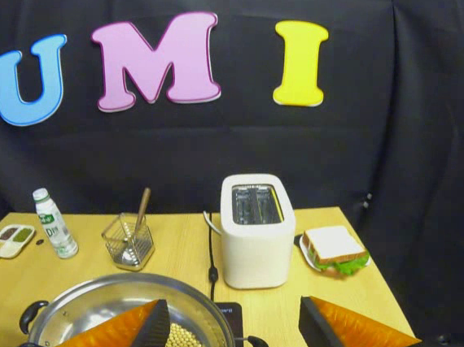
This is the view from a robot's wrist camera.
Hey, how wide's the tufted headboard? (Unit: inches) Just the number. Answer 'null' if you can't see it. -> null
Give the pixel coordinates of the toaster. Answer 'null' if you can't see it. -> (x=256, y=228)
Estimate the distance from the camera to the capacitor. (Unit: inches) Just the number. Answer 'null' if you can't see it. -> null
